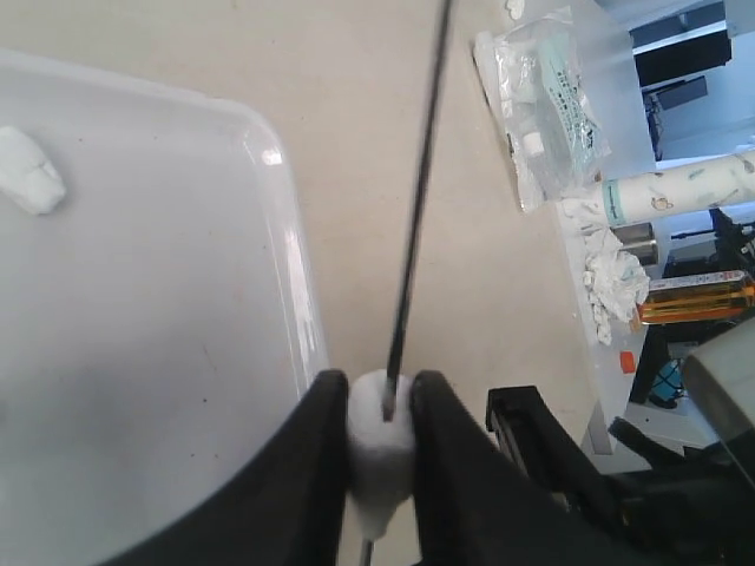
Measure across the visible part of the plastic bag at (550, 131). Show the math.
Physical size ≈ 21.2 cm
Opposite edges: (520, 28), (568, 193)
Size in pixels = √((568 - 520)² + (193 - 28)²) = 172 px
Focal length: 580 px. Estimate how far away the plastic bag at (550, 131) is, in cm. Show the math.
Depth = focal length × physical size / size in pixels = 580 × 21.2 / 172 = 71.5 cm
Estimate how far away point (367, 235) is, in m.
0.384
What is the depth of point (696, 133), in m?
5.208
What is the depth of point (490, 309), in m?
0.539
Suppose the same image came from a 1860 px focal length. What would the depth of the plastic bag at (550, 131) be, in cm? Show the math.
Depth = focal length × physical size / size in pixels = 1860 × 21.2 / 172 = 229.3 cm
